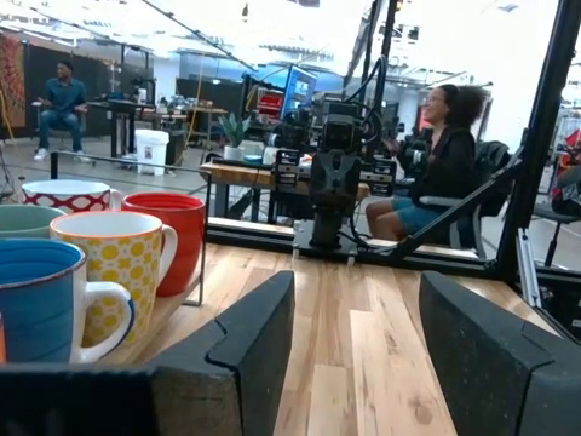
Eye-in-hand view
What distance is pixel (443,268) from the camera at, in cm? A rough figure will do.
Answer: About 75 centimeters.
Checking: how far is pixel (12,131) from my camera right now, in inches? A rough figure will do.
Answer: About 188 inches.
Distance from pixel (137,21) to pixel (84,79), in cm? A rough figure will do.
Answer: About 99 centimeters.
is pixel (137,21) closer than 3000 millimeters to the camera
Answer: No.
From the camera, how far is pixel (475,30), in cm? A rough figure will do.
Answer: About 441 centimeters.
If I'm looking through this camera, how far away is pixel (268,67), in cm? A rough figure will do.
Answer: About 512 centimeters.
